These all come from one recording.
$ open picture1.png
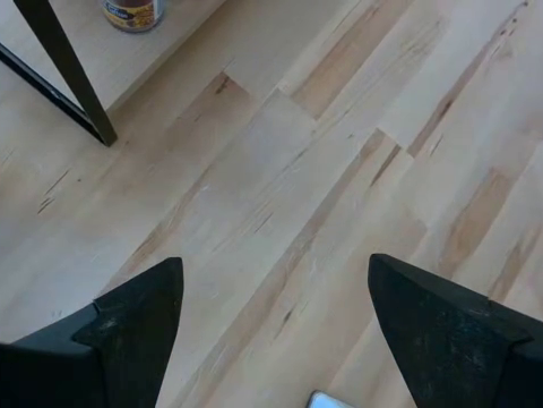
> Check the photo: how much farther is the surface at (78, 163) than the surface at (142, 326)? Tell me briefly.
Just about 7.3 in.
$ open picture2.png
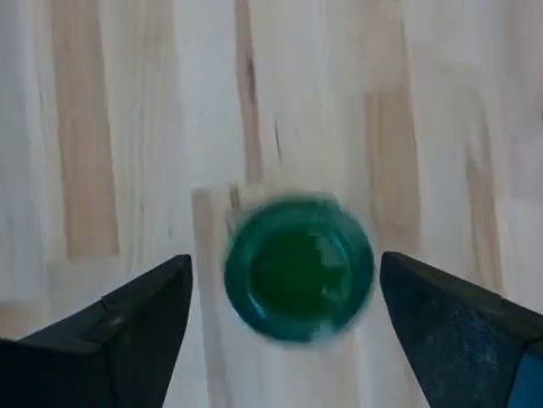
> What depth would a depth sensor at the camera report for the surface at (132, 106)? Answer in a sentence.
It's about 8.1 in away.
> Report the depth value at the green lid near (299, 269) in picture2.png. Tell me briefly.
Approximately 4.1 in.
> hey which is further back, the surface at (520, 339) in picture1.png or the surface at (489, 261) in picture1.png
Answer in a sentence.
The surface at (489, 261) in picture1.png is the more distant one.
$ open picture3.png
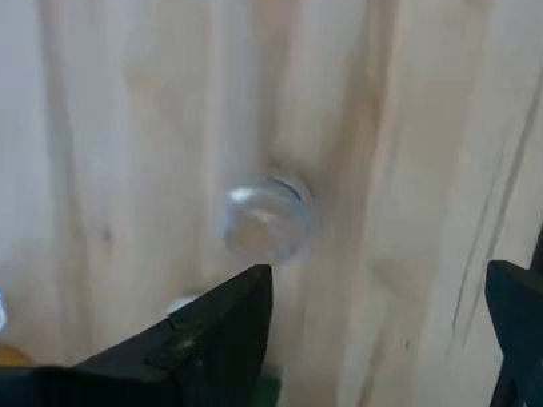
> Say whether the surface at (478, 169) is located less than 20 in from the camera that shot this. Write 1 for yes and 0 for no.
1
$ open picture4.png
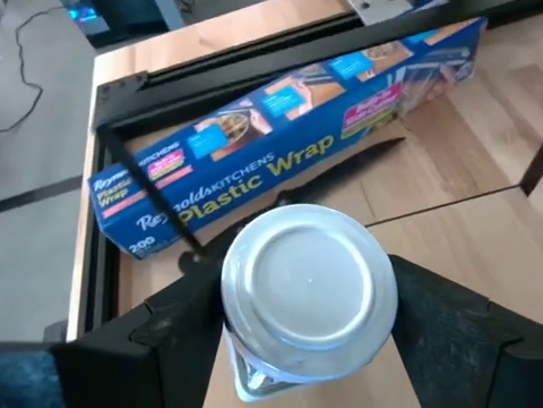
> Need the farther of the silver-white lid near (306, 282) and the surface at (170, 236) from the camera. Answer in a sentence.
That would be the surface at (170, 236).
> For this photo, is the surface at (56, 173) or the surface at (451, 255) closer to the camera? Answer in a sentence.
The closer one is the surface at (451, 255).
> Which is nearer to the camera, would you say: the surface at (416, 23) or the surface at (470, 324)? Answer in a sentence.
It looks like the surface at (470, 324) is nearer.
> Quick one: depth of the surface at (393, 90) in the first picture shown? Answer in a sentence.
It's about 13.4 in away.
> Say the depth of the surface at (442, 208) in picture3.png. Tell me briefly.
Close to 8.8 in.
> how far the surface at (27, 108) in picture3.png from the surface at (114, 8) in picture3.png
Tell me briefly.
Around 2.9 in, point to point.
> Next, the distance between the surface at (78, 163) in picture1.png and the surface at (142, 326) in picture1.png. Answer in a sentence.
That's roughly 8.9 in.
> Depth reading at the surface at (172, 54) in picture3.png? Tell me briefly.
Depth: 8.9 in.
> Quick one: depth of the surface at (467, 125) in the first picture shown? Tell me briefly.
Close to 13.9 in.
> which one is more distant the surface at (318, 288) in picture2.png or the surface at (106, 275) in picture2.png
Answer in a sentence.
The surface at (106, 275) in picture2.png sits farther back.
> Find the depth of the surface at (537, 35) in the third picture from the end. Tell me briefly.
Roughly 8.8 in from the viewpoint.
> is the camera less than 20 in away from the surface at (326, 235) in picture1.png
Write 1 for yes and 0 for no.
1
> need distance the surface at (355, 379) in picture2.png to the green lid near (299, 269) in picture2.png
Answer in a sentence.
My estimate is 5.6 in.
